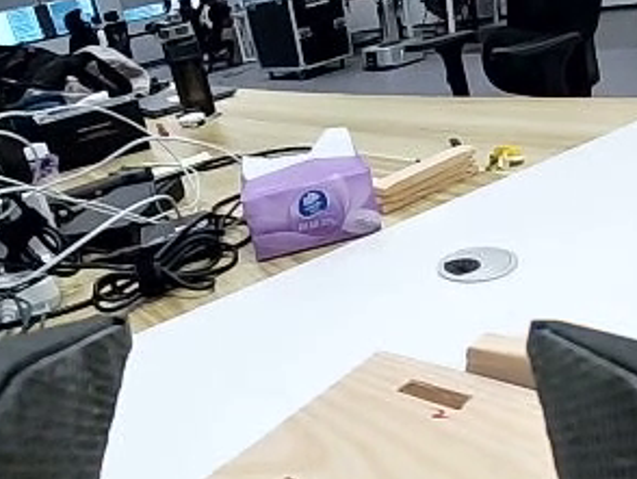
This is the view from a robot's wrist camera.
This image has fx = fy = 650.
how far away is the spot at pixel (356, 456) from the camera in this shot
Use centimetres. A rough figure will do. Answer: About 26 centimetres.
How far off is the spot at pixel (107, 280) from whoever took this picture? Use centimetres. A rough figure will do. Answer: About 57 centimetres.
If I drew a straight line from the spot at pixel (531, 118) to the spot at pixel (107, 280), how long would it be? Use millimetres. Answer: About 590 millimetres.
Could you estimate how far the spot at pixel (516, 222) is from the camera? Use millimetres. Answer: About 542 millimetres.
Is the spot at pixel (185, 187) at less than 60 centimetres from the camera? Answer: No.
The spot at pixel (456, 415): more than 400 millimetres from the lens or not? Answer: No.
